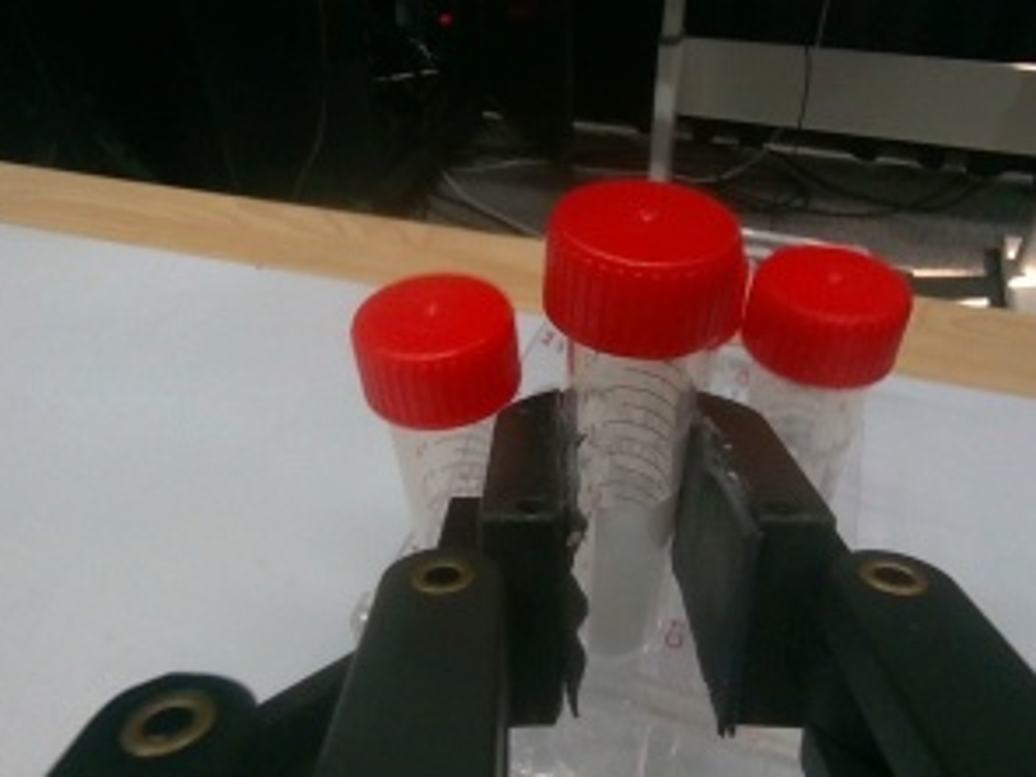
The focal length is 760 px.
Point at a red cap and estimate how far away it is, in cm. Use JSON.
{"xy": [432, 323], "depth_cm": 9.4}
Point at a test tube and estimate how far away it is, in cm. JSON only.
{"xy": [645, 257], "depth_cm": 6.3}
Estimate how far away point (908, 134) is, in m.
1.435
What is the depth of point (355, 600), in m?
0.214
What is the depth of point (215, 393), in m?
0.285
